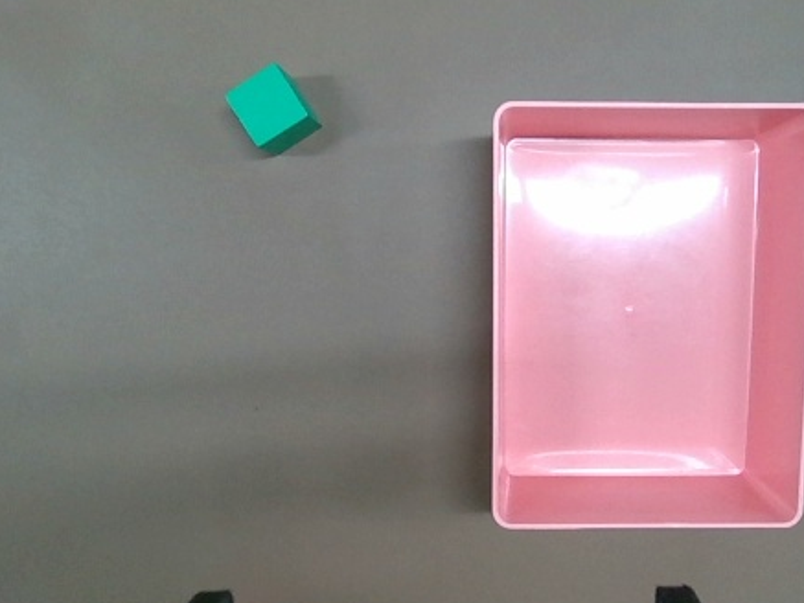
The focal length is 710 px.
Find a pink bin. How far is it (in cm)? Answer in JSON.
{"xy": [786, 318], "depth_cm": 57.2}
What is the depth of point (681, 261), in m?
0.624
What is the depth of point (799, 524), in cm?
65.6
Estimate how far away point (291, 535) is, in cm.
65.8
